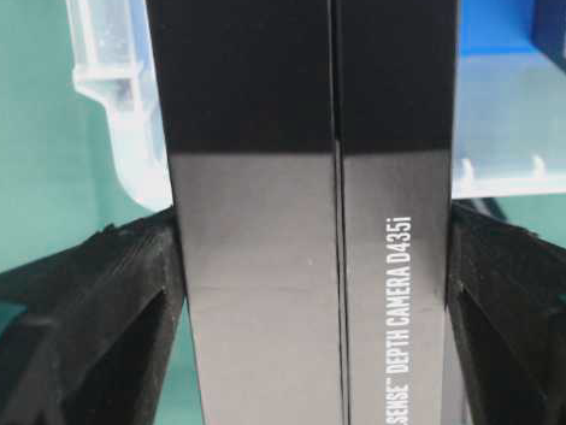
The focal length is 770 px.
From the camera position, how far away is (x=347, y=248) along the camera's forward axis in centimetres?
15.5

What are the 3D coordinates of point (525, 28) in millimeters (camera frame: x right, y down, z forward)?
(141, -107, 439)

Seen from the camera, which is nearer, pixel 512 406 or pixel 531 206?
pixel 512 406

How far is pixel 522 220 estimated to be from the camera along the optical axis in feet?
1.650

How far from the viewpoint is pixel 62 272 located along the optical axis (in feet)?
0.382

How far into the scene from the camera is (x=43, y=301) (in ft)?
0.343

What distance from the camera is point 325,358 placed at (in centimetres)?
16.6

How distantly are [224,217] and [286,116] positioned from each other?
0.079 ft

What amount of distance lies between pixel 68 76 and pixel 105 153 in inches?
2.04

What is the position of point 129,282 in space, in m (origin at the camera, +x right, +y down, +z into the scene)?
(-0.025, 0.011, 0.127)

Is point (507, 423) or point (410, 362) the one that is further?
point (410, 362)

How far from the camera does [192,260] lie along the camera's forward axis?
0.513 feet

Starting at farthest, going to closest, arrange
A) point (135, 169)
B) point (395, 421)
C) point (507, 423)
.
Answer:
1. point (135, 169)
2. point (395, 421)
3. point (507, 423)

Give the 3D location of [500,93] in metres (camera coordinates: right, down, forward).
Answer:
(0.115, -0.063, 0.401)

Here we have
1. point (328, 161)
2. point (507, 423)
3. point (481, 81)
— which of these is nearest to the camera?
point (507, 423)

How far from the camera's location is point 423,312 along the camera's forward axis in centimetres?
16.0

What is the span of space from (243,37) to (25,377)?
0.240ft

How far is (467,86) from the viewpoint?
41.2cm

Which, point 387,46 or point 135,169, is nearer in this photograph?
point 387,46

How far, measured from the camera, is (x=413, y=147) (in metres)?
0.146

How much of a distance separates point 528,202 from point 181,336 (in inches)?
9.88

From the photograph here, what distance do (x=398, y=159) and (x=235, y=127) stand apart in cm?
3.2

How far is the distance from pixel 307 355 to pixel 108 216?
349mm
